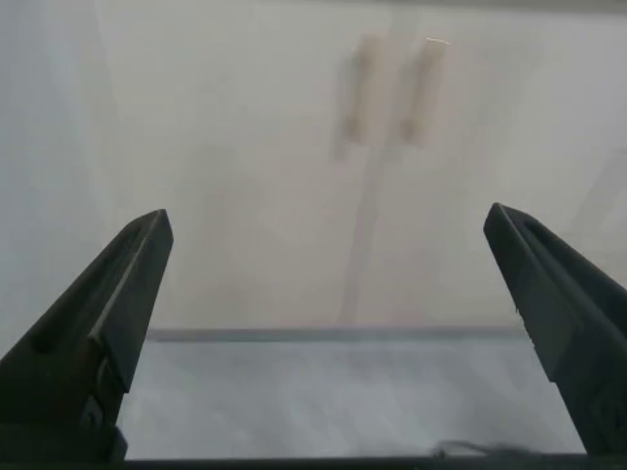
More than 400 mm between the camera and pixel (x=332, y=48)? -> yes
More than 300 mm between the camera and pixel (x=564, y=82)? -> yes
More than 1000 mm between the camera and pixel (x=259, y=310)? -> no
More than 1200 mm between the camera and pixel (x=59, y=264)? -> no
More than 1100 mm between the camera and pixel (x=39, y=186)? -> no
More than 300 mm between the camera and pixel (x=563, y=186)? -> yes
